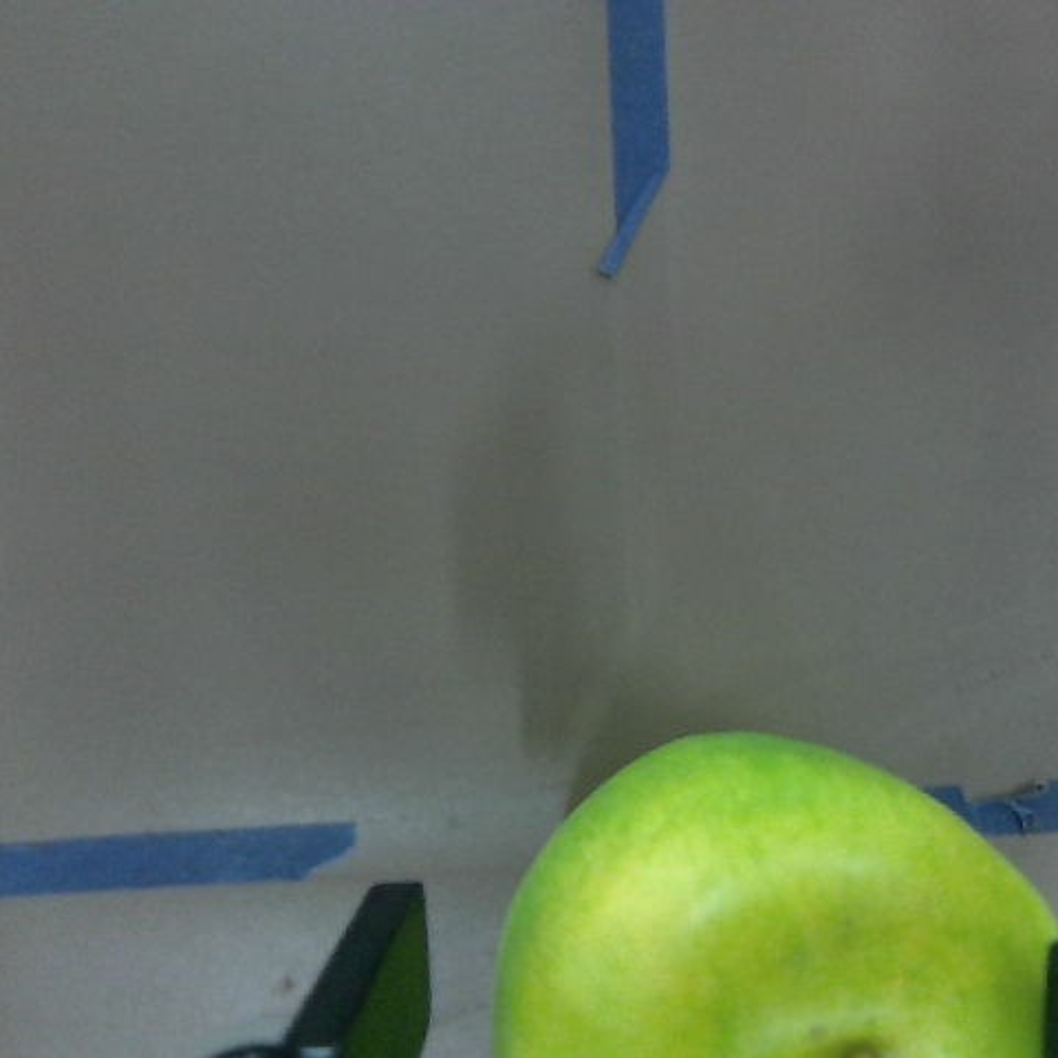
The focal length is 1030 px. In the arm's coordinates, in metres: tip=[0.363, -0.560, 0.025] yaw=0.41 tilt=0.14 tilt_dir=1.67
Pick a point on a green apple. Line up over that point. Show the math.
Green apple: pixel (752, 893)
Spot straight below the gripper: (732, 898)
Gap right in the image ≈ 0.001 m
Gap up in the image ≈ 0.009 m
Image right, in the arm's axes = (cos(yaw), sin(yaw)) = (cos(0.41), sin(0.41)) = (0.917, 0.399)
Image up, in the arm's axes = (-sin(yaw), cos(yaw)) = (-0.399, 0.917)
Move = gap right × image right + gap up × image up = 0.001 × (0.917, 0.399) + 0.009 × (-0.399, 0.917) = (-0.003, 0.009) m
Goal = tip + move = (0.363, -0.560) + (-0.003, 0.009) = (0.360, -0.551) m
Distance to move = √((-0.003)² + 0.009²) = 0.009 m
Already lined up (within 0.02 m)? 0.009 < 0.02, so yes
